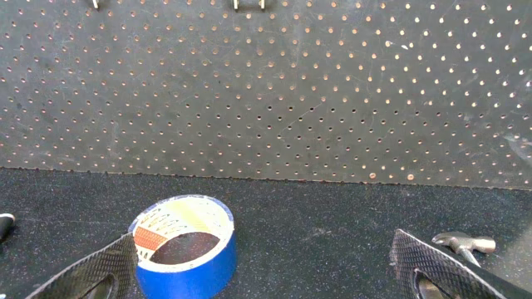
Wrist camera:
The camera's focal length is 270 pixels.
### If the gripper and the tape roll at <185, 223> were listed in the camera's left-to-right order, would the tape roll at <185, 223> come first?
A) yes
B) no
A) yes

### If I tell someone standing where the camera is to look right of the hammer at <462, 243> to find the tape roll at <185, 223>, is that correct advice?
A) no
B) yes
A) no

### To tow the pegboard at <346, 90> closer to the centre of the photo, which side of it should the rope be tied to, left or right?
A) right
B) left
B) left

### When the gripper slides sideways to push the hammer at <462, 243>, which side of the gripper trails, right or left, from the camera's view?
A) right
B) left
B) left

